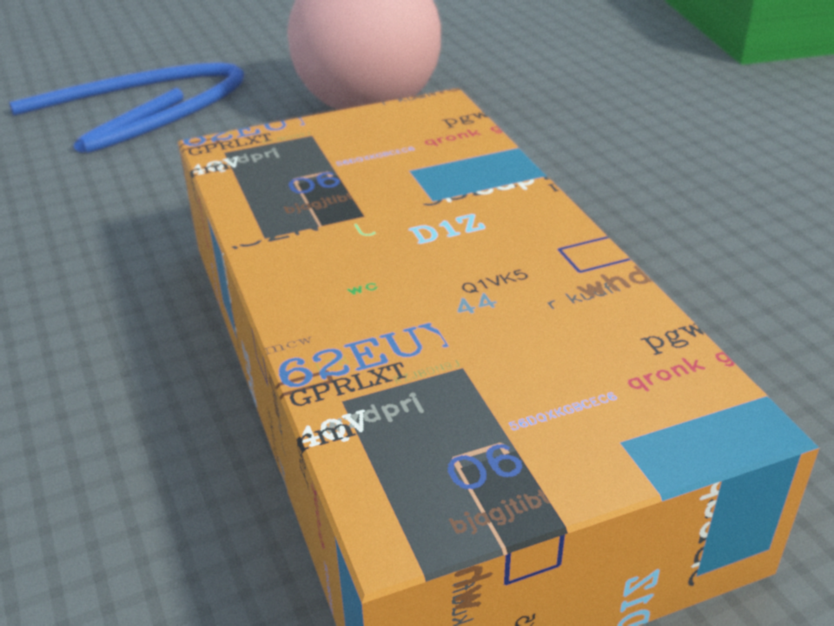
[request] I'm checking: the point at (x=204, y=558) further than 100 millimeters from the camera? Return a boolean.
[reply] True
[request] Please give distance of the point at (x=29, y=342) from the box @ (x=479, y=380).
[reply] I get 139 millimeters.
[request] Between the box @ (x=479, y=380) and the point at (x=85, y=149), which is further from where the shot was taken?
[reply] The point at (x=85, y=149) sits farther back.
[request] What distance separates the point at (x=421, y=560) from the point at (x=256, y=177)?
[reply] Best guess: 131 millimeters.
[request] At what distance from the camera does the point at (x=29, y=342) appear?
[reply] I'd say 258 millimeters.
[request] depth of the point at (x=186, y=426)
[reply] About 231 millimeters from the camera.
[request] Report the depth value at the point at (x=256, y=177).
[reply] Roughly 249 millimeters.
